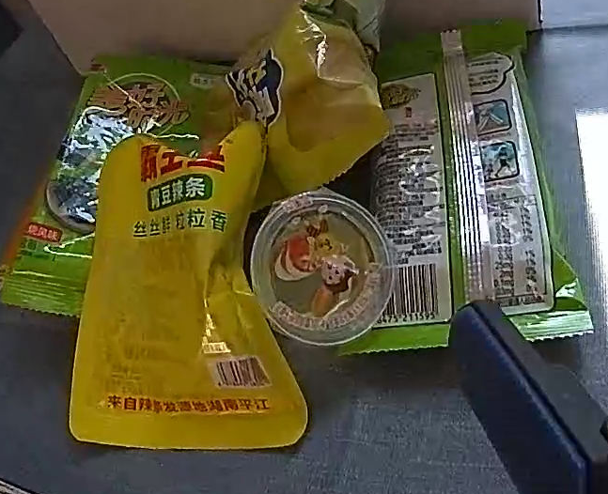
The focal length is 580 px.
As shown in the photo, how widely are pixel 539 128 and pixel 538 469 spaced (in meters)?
0.168

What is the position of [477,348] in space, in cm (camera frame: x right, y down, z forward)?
(3.3, 2.0, 10.7)

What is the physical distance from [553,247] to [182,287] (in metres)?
0.123

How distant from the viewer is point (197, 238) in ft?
0.613

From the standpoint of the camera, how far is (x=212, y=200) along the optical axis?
0.627 ft

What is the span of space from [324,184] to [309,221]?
0.074 ft

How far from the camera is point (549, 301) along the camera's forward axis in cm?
17.0

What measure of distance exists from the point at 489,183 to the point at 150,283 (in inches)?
4.87

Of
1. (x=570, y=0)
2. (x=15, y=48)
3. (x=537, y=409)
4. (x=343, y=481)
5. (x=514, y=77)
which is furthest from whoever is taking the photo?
(x=15, y=48)

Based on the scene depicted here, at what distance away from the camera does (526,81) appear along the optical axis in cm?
22.1

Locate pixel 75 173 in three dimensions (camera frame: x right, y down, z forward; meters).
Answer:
(-0.096, -0.030, 0.229)

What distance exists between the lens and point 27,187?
11.63 inches

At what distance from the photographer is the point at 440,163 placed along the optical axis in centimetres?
20.3

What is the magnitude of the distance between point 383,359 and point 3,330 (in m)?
0.169

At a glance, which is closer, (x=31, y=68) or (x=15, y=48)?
(x=31, y=68)

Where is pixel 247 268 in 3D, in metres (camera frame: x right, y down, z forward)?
(-0.018, 0.007, 0.190)

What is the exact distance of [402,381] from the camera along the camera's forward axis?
18.0 cm

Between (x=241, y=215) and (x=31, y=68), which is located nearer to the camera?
(x=241, y=215)

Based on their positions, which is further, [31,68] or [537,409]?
[31,68]

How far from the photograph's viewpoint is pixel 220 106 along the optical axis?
24.8 cm

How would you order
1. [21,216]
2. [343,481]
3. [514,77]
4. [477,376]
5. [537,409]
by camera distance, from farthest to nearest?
[21,216] > [514,77] > [343,481] > [477,376] > [537,409]

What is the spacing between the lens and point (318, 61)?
7.60 inches

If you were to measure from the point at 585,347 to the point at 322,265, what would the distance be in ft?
0.293
